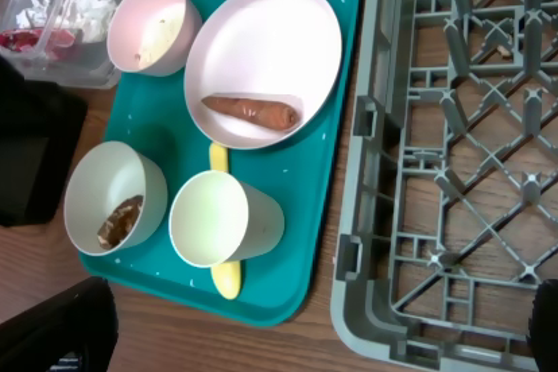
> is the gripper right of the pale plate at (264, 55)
Yep.
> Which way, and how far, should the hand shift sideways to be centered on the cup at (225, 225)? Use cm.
Probably 8.1 centimetres to the left.
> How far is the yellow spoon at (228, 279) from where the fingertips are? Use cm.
34.4 centimetres from the fingertips.
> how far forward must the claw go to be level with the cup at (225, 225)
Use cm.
Approximately 22.8 centimetres.
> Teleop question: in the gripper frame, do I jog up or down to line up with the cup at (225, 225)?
To aim directly at the cup at (225, 225), the end effector must shift, in its own frame, down.
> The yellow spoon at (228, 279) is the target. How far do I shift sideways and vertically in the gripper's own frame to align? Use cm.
It's 9.0 centimetres to the left and 22.0 centimetres down in the gripper's frame.
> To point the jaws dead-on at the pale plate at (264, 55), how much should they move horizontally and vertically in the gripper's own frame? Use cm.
The alignment correction needed for the pale plate at (264, 55) in the tool frame is 6.5 centimetres to the left and 4.1 centimetres down.
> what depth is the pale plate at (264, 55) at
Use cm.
Somewhere near 47.2 centimetres.
